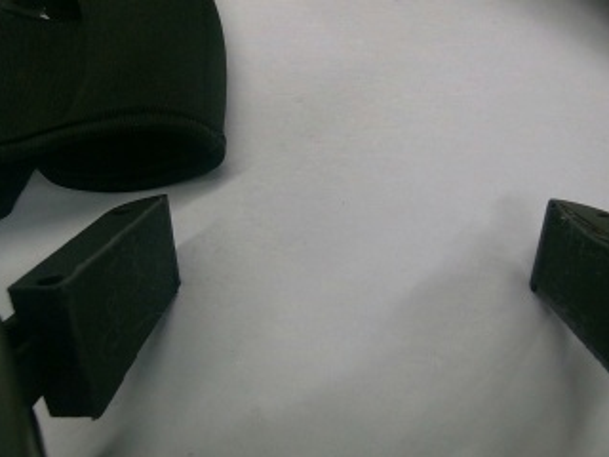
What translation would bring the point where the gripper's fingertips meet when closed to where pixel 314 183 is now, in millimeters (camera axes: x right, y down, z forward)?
(-14, -14, 2)

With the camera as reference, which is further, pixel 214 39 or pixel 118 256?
pixel 214 39

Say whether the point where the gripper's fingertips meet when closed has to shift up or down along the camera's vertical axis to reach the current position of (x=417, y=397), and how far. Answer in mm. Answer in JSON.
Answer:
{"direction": "down", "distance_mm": 35}

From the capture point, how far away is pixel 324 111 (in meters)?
0.124

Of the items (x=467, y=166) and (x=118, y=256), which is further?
(x=467, y=166)

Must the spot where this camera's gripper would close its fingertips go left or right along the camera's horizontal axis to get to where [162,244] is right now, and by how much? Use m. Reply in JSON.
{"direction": "left", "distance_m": 0.045}

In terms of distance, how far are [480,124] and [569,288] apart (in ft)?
0.200

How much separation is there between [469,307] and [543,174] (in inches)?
1.85

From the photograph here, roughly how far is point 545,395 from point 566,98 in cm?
9.1

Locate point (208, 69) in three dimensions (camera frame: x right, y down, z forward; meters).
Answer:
(-0.026, -0.043, 0.112)

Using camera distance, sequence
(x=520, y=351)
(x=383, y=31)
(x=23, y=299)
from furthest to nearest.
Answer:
(x=383, y=31)
(x=520, y=351)
(x=23, y=299)

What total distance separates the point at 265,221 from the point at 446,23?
3.72 inches

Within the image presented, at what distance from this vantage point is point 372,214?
10.9 cm

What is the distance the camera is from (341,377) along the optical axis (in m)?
0.092

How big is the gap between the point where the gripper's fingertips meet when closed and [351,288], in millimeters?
17

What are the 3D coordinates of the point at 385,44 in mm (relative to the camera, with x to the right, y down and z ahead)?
(27, -61, 134)

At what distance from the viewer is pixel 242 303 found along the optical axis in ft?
0.328

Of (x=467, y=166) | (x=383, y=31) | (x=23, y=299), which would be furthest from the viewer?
(x=383, y=31)

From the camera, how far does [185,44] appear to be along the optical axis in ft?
0.365

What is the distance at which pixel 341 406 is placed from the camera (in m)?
0.090

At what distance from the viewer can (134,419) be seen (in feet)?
0.296

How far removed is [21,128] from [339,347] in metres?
0.087

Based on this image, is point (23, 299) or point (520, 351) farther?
point (520, 351)

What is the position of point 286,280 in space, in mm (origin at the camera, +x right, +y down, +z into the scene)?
(-4, 13, 102)

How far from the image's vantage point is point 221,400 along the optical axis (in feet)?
0.298

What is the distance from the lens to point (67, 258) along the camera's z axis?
66 millimetres

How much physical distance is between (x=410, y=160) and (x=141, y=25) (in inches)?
3.18
